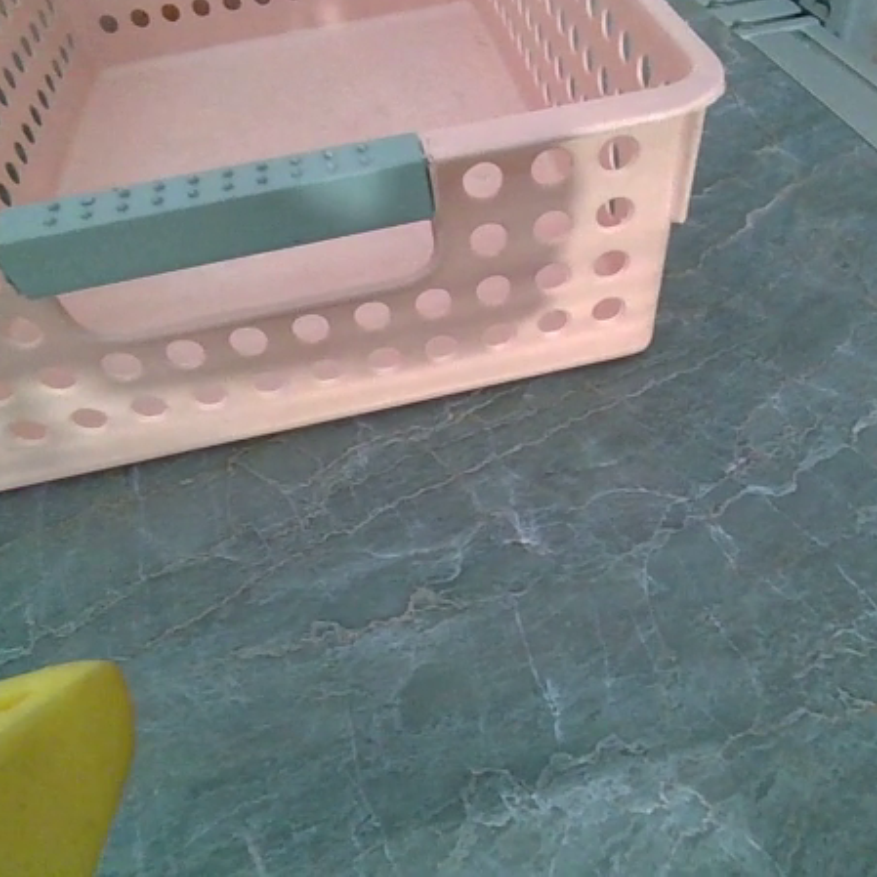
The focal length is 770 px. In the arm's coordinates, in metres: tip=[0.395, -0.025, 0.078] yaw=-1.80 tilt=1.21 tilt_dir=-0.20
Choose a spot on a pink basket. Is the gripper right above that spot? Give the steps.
Pink basket: pixel (79, 67)
Going straight down, the gripper lands at: (539, 829)
Offset right in the picture ≈ -0.199 m
Offset up in the picture ≈ 0.313 m
Picture right, in the arm's axes = (cos(yaw), sin(yaw)) = (cos(-1.80), sin(-1.80)) = (-0.227, -0.974)
Picture up, in the arm's axes = (-sin(yaw), cos(yaw)) = (0.974, -0.227)
Move = offset right · picture right + offset up · picture up = -0.199 · (-0.227, -0.974) + 0.313 · (0.974, -0.227) = (0.350, 0.123) m
Target = tip + move = (0.395, -0.025) + (0.350, 0.123) = (0.745, 0.098) m
Length of the move = √(0.350² + 0.123²) = 0.371 m
Lined up (within 0.02 m)? 0.371 ≥ 0.02, so no
